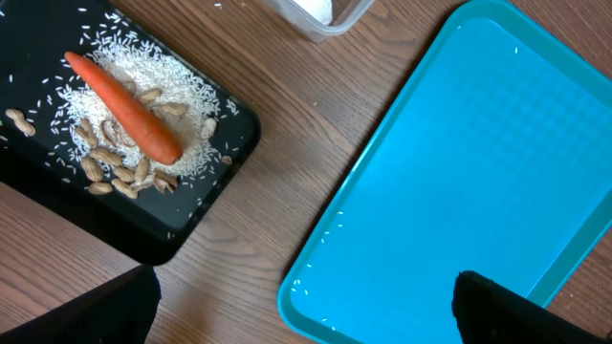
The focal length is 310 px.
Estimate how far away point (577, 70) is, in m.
0.327
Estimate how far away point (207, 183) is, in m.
0.325
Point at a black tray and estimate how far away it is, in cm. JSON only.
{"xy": [145, 225], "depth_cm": 32.8}
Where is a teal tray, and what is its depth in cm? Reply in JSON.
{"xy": [474, 191], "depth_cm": 35.2}
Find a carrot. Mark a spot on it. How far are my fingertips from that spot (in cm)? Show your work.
Where the fingertips would meet: pixel (304, 283), depth ≈ 9.5 cm
Carrot: pixel (145, 128), depth ≈ 27.7 cm
Ahead = object depth − fingertip depth = 27.7 − 9.5 = 18.2 cm
Right of the fingertips ≈ -14.4 cm
Down from the fingertips ≈ -7.4 cm
Total distance = √(ahead² + right² + down²) = √(18.2² + (-14.4)² + (-7.4)²) = 24.4 cm
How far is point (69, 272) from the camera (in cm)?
33.7
